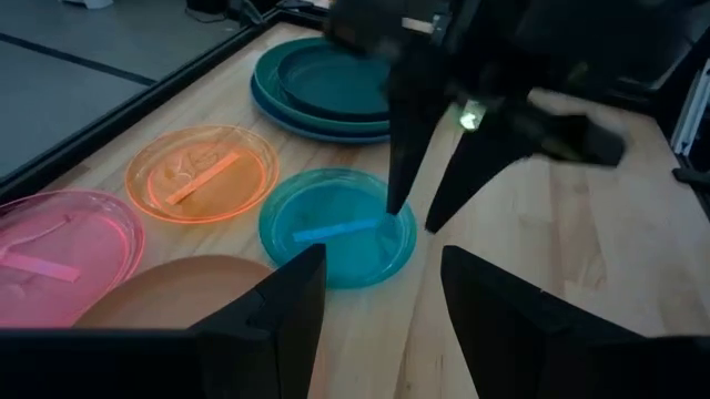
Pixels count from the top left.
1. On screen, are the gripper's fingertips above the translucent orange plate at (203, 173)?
No.
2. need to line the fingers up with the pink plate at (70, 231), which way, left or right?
left
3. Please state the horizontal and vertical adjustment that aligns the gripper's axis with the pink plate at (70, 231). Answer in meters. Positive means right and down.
[-0.279, 0.082]
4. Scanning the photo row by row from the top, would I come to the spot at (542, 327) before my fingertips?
No.
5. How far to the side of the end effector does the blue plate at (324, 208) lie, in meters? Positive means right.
-0.047
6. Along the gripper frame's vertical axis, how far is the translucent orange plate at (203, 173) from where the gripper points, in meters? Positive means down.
0.051
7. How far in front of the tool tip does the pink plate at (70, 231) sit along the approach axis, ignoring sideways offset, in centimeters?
20.5
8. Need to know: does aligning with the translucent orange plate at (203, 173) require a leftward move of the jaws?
Yes.
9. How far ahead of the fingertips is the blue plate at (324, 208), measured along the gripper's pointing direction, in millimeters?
267
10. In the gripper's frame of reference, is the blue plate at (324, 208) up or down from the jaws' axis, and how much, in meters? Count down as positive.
0.083
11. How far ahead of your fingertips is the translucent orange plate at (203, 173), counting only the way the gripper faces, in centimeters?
29.4
